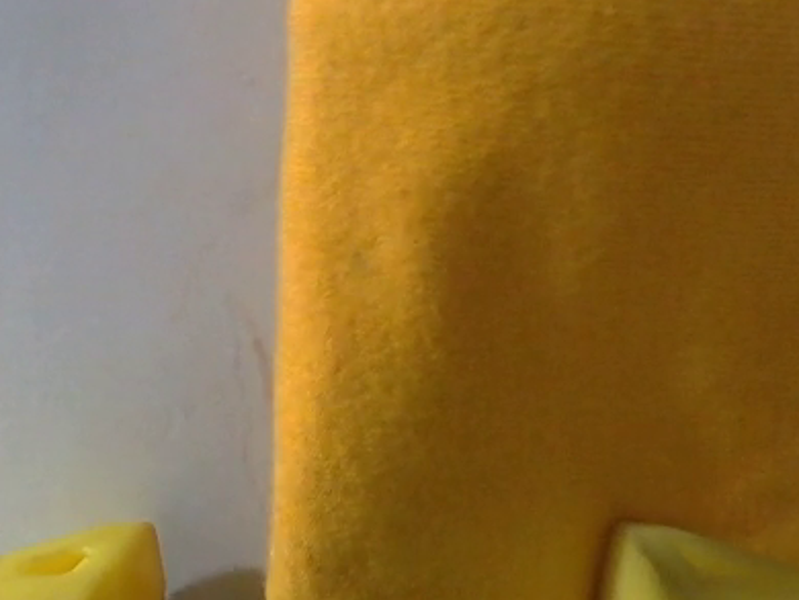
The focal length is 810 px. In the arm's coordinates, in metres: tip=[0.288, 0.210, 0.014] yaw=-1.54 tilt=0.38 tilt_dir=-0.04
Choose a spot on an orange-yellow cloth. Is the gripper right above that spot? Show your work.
Orange-yellow cloth: pixel (660, 224)
Going straight down, the gripper lands at: (388, 564)
Offset right in the image ≈ 0.029 m
Offset up in the image ≈ 0.040 m
Image right, in the arm's axes = (cos(yaw), sin(yaw)) = (cos(-1.54), sin(-1.54)) = (0.031, -1.000)
Image up, in the arm's axes = (-sin(yaw), cos(yaw)) = (1.000, 0.031)
Move = offset right × image right + offset up × image up = 0.029 × (0.031, -1.000) + 0.040 × (1.000, 0.031) = (0.041, -0.028) m
Goal = tip + move = (0.288, 0.210) + (0.041, -0.028) = (0.329, 0.182) m
Length of the move = √(0.041² + (-0.028)²) = 0.050 m
Lined up (within 0.02 m)? 0.050 ≥ 0.02, so no
